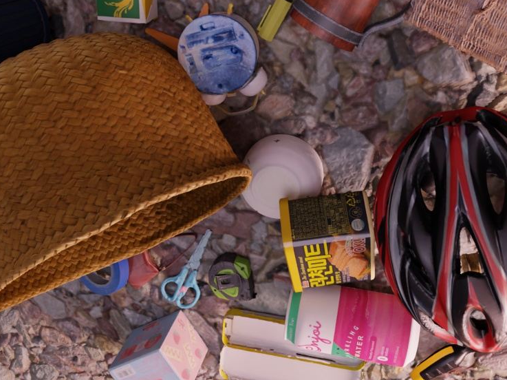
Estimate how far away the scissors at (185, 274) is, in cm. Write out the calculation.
Edges: (211, 231), (160, 291)
Real size parallel to the image plane ~ 10.9 cm
Size in pixels = sqrt((211 - 160)**2 + (291 - 231)**2) = 79 px
Focal length ~ 630 px
Depth = focal length * real size / size in pixels = 630 * 10.9 / 79 = 86.9 cm
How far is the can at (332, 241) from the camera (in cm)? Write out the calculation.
Edges: (324, 195), (336, 284)
Real size parallel to the image plane ~ 10.7 cm
Size in pixels = sqrt((336 - 324)**2 + (284 - 195)**2) = 90 px
Depth = focal length * real size / size in pixels = 630 * 10.7 / 90 = 74.9 cm
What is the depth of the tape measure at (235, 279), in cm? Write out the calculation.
Edges: (231, 252), (231, 300)
Real size parallel to the image plane ~ 6.5 cm
Size in pixels = 300 - 252 = 48 px
Depth = focal length * real size / size in pixels = 630 * 6.5 / 48 = 85.3 cm
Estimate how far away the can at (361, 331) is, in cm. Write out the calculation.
Edges: (286, 313), (419, 336)
Real size parallel to the image plane ~ 17.4 cm
Size in pixels = sqrt((419 - 286)**2 + (336 - 313)**2) = 135 px
Depth = focal length * real size / size in pixels = 630 * 17.4 / 135 = 81.2 cm
